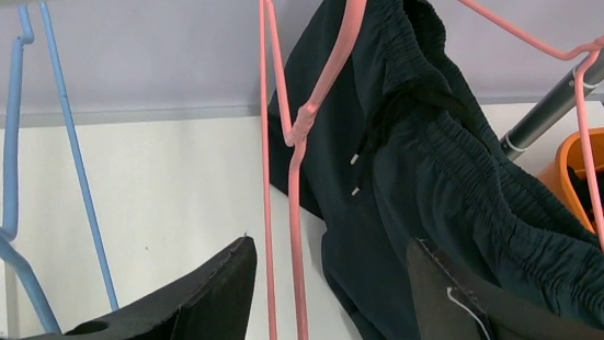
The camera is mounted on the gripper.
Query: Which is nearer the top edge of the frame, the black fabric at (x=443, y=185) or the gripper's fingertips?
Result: the black fabric at (x=443, y=185)
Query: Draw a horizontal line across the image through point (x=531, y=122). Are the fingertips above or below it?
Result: below
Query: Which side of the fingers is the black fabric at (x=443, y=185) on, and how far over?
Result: right 8.2 cm
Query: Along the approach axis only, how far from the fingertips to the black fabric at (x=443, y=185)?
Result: 14.1 cm
